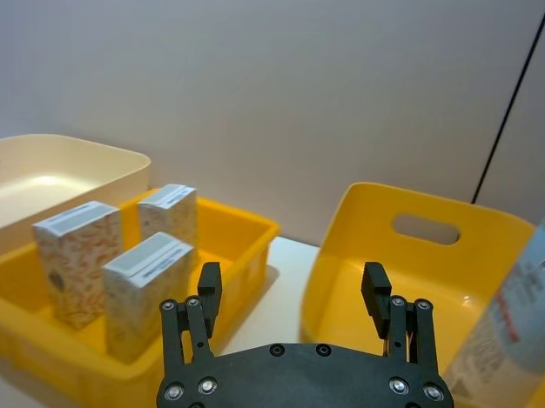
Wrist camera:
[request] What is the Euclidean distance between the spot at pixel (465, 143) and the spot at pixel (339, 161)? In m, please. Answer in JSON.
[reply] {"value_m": 0.147}
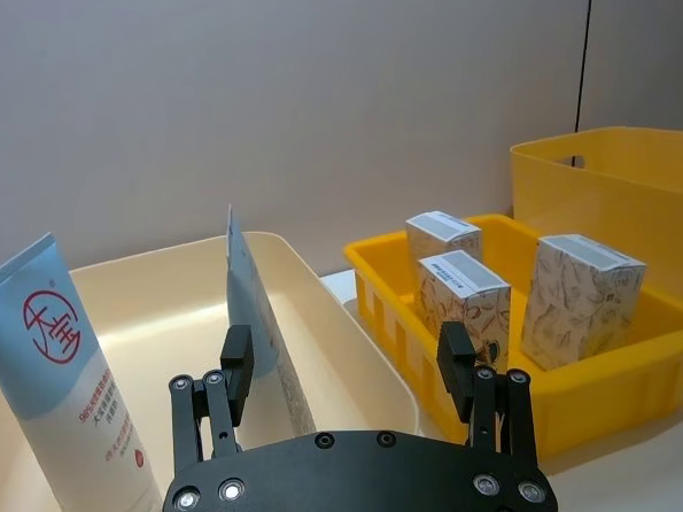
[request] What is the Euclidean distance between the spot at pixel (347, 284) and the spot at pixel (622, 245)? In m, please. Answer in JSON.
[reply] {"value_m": 0.282}
